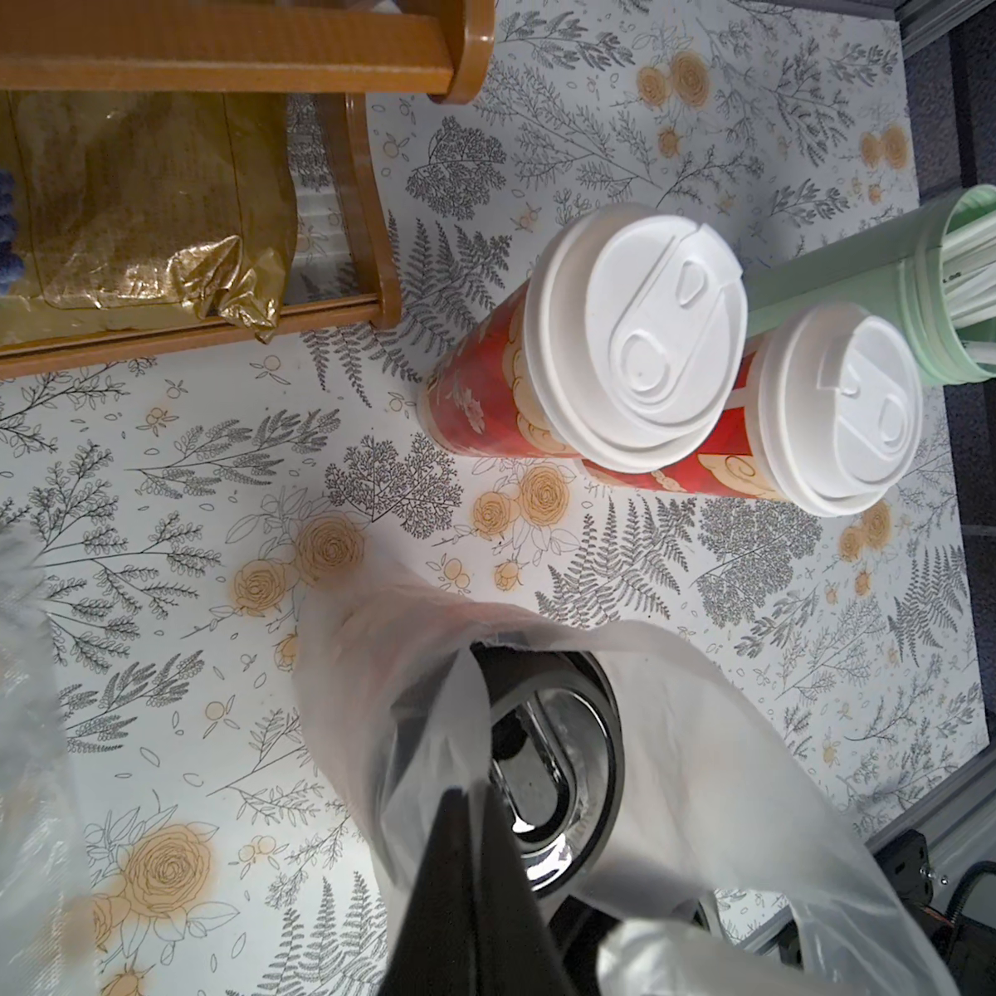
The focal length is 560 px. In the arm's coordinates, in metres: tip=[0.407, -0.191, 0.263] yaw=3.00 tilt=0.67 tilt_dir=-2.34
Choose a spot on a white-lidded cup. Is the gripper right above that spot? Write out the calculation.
White-lidded cup: pixel (595, 371)
Spot straight below the gripper: (281, 617)
Gap right in the image ≈ 0.072 m
Gap up in the image ≈ 0.092 m
Image right, in the arm's axes = (cos(yaw), sin(yaw)) = (cos(3.00), sin(3.00)) = (-0.990, 0.141)
Image up, in the arm's axes = (-sin(yaw), cos(yaw)) = (-0.141, -0.990)
Move = gap right × image right + gap up × image up = 0.072 × (-0.990, 0.141) + 0.092 × (-0.141, -0.990) = (-0.084, -0.081) m
Target = tip + move = (0.407, -0.191) + (-0.084, -0.081) = (0.323, -0.272) m
Length of the move = √((-0.084)² + (-0.081)²) = 0.117 m
Lined up (within 0.02 m)? 0.117 ≥ 0.02, so no
